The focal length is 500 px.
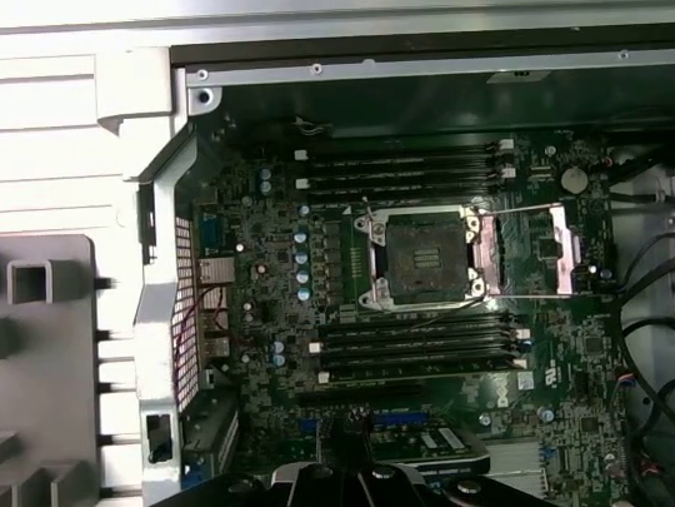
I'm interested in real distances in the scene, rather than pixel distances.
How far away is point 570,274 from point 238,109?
0.228 meters

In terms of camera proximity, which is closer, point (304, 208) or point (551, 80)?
point (551, 80)

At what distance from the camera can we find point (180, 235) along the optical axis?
0.246 metres

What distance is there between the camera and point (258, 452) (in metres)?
0.356

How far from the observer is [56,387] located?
0.361 meters

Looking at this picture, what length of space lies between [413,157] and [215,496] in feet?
1.016

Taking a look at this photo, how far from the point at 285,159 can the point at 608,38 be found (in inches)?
8.24

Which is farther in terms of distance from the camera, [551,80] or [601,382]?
[601,382]

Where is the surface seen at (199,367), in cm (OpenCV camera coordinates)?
(-9.1, 7.4, 32.1)

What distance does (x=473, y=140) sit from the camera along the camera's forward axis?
14.58 inches

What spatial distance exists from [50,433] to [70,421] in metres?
0.018

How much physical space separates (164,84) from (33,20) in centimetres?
25.2

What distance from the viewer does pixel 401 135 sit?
36.7cm

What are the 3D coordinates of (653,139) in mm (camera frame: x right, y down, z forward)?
(248, -90, 397)

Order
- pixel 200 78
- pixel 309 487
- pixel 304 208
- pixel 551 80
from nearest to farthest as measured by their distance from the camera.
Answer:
pixel 309 487
pixel 200 78
pixel 551 80
pixel 304 208

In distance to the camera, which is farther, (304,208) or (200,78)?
(304,208)

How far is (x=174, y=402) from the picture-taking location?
207mm

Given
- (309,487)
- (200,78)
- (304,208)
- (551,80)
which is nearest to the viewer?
(309,487)

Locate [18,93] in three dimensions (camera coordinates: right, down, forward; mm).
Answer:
(-247, -124, 366)

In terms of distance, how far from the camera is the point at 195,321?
0.321 m

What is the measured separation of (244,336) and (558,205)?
0.748 ft

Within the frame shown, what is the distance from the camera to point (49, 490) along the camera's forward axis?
13.59 inches

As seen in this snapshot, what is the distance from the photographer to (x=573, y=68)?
22.2 cm
